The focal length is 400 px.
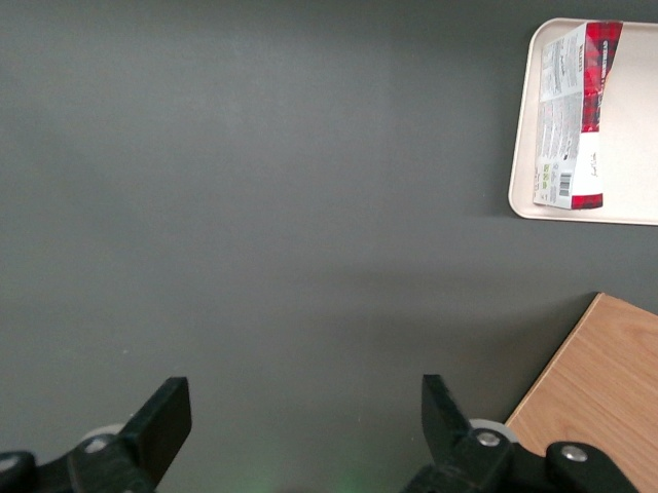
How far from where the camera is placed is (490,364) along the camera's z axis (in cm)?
64.1

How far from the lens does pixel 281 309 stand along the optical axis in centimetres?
62.0

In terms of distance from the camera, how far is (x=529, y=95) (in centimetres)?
55.2

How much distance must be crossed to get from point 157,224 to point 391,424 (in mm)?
493

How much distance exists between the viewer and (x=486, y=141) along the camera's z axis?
566 mm

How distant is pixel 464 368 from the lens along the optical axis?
2.109 feet

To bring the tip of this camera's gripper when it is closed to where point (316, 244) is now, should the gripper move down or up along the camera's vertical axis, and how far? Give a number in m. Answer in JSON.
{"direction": "up", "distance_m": 0.063}

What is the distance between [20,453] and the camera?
0.101 metres

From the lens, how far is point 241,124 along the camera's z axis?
55.9 centimetres

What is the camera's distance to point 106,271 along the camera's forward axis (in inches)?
23.88

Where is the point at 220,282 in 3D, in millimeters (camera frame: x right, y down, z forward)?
(-171, 48, 611)

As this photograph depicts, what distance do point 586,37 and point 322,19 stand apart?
1.050ft

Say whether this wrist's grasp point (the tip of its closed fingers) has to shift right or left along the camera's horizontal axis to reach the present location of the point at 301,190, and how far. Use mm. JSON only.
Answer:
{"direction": "left", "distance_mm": 32}

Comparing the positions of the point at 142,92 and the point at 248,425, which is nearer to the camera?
the point at 142,92

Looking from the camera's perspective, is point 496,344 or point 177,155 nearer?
point 177,155

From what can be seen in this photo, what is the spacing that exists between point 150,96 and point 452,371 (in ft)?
2.015

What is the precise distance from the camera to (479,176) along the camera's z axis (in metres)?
0.576

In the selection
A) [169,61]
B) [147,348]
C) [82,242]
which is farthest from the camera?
[147,348]

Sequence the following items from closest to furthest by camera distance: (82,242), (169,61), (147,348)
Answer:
(169,61), (82,242), (147,348)

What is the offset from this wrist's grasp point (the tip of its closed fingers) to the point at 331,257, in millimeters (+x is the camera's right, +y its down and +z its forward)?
(11, -44, 438)

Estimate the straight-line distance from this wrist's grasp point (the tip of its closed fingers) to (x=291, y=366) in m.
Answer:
0.499

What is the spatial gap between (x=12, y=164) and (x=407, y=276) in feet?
1.964

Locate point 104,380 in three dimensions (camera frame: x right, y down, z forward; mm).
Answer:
(-372, 211, 648)

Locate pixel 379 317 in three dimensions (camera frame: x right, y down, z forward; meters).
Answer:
(0.075, 0.103, 0.623)

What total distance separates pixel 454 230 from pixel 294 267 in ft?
0.809

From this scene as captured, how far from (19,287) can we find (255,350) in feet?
1.233

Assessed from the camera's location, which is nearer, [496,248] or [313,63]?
[313,63]
